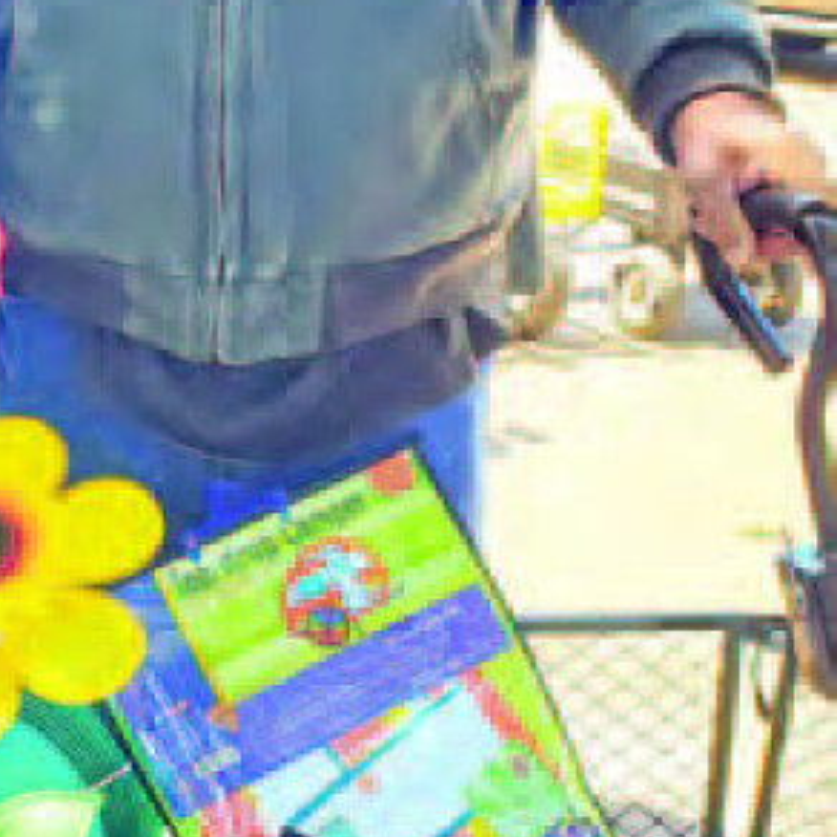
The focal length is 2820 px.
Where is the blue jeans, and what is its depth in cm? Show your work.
Location: (184, 465)
Edge pixels: (1, 397), (477, 482)
Size in the image = sqrt((477 - 1)^2 + (482 - 397)^2) = 484 px
True size: about 40.2 cm
Distance = focal length * true size / size in the image = 2820 * 40.2 / 484 = 234.2 cm
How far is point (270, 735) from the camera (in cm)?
201.0
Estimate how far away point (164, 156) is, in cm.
220.1
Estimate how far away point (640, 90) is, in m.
2.20
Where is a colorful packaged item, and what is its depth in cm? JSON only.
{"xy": [359, 706], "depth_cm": 202.1}
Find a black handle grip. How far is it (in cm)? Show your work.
Location: (740, 308)
Edge pixels: (692, 236), (783, 371)
Size in the image = sqrt((783 - 692)^2 + (371 - 236)^2) = 163 px
True size: about 11.3 cm
Distance = focal length * true size / size in the image = 2820 * 11.3 / 163 = 195.5 cm
